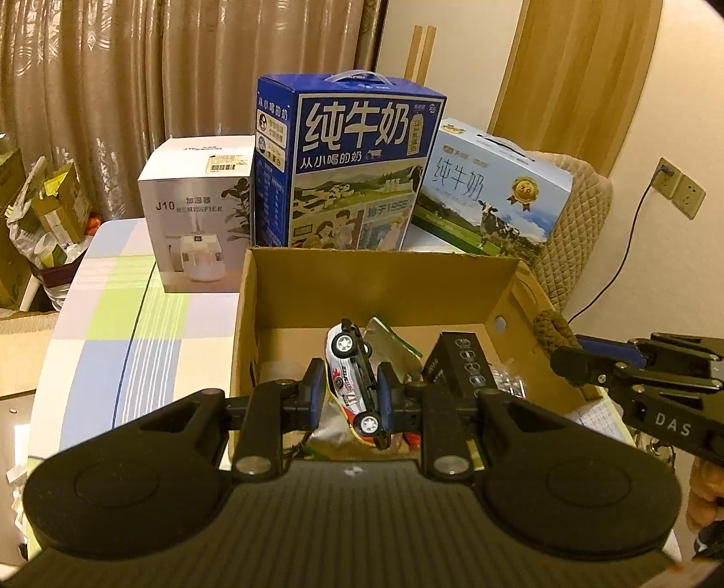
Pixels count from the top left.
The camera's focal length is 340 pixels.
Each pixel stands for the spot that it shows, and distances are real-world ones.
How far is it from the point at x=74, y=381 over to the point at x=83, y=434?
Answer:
Approximately 74mm
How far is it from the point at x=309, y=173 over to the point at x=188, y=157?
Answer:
Approximately 148mm
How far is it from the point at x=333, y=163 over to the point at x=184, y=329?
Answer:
Approximately 273mm
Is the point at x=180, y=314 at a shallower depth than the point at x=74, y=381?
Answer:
Nope
